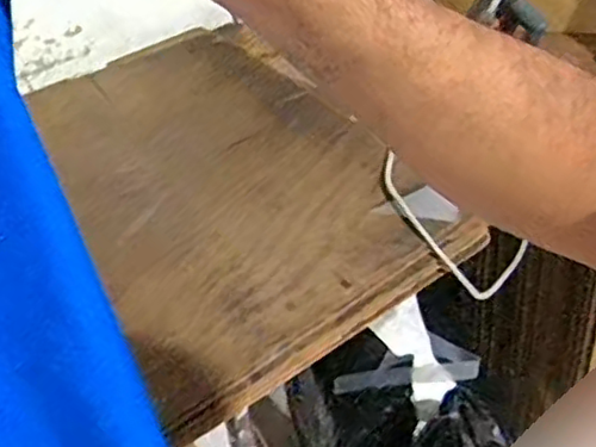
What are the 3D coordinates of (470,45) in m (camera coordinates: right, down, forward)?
(0.077, -0.080, 0.324)

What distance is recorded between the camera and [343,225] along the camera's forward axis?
0.95 m

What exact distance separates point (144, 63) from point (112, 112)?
0.09m

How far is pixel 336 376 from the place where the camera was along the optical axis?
131.9 centimetres

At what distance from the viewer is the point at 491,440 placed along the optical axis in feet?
3.80

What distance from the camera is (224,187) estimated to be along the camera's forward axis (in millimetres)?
986

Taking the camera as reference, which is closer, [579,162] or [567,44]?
[579,162]

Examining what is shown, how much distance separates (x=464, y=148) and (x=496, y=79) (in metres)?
0.04

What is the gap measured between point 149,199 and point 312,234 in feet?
0.69

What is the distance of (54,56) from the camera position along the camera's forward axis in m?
1.23

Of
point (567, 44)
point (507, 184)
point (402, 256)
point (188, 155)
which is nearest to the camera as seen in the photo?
point (507, 184)

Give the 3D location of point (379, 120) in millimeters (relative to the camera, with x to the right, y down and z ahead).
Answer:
(38, -48, 341)

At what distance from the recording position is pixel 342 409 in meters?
1.31

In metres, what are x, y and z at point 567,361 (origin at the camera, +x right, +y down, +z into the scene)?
(0.489, 0.252, 1.317)

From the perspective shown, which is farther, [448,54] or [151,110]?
[151,110]

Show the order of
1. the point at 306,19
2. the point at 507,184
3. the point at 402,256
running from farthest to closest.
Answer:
1. the point at 402,256
2. the point at 507,184
3. the point at 306,19

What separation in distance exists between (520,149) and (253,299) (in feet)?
1.88

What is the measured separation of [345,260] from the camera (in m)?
0.91

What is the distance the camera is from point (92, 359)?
0.924ft

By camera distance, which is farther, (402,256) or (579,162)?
(402,256)

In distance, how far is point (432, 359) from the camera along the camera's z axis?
1.29m

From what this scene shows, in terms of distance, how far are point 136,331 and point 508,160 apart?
0.59 meters

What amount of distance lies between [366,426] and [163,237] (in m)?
0.54
